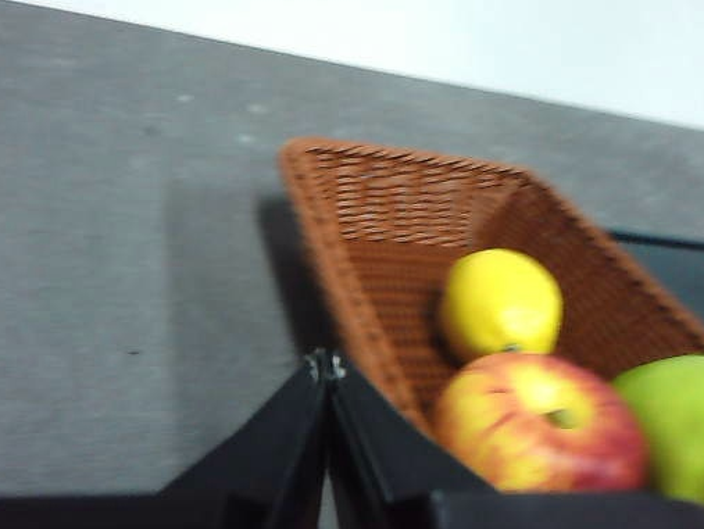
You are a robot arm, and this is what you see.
### What distance separates the red apple near column 540, row 424 from the camera? Tell me briefly.
8.4 in.

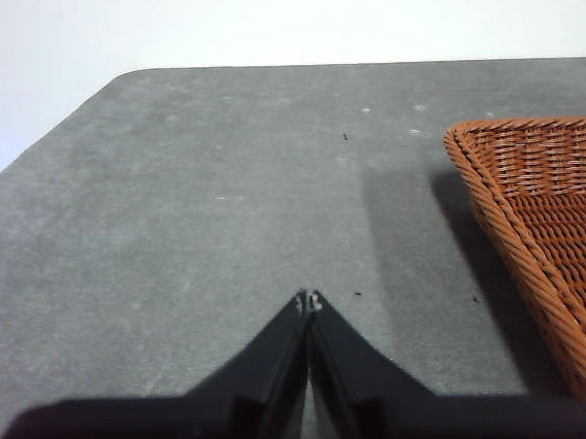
### What distance separates the basket near column 548, row 211 from the camera? Tell me briefly.
13.8 in.

